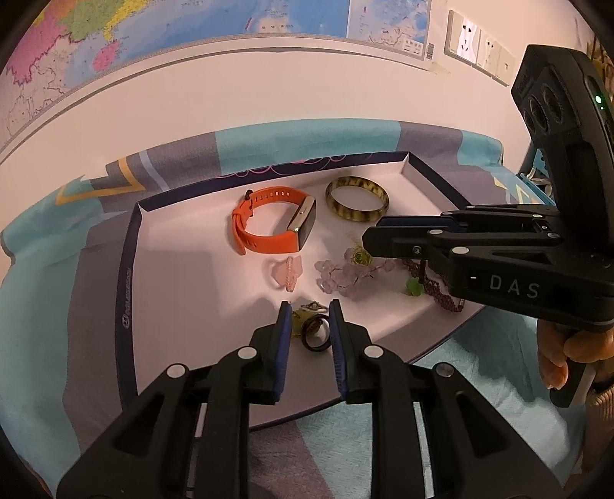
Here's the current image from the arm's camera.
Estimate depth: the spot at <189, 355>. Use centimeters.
11.9 centimeters

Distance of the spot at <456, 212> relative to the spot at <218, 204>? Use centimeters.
19.1 centimeters

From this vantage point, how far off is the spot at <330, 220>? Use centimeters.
20.1 centimeters

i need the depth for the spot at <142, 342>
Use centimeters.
11.2 centimeters

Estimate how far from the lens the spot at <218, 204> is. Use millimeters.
201 millimeters

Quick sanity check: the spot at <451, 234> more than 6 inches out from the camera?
No

